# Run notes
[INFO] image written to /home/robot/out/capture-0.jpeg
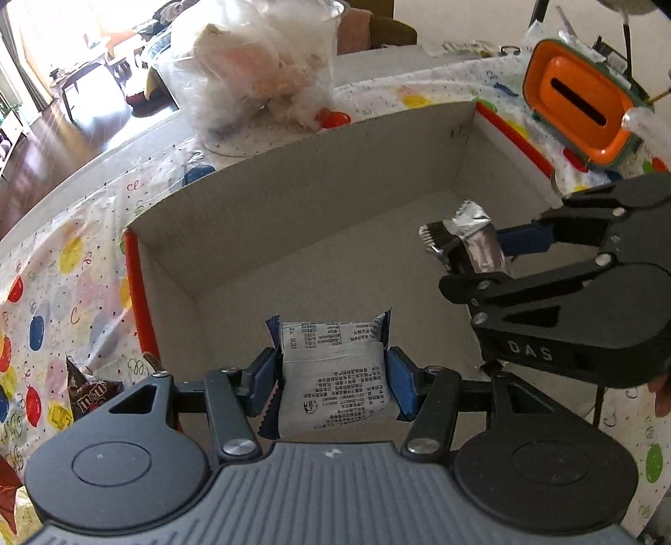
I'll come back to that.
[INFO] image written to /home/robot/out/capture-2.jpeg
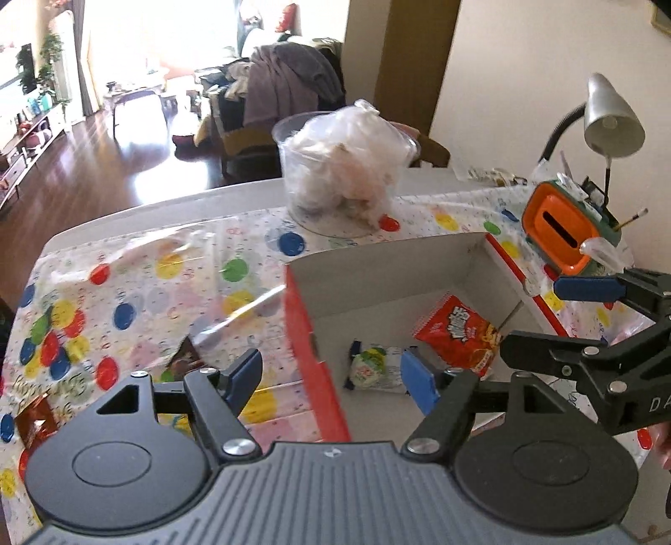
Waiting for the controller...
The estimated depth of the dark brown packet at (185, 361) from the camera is 30.5 centimeters.
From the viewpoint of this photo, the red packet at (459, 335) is 33.9 centimeters away.
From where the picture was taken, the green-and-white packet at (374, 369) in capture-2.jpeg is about 33.4 centimeters away.
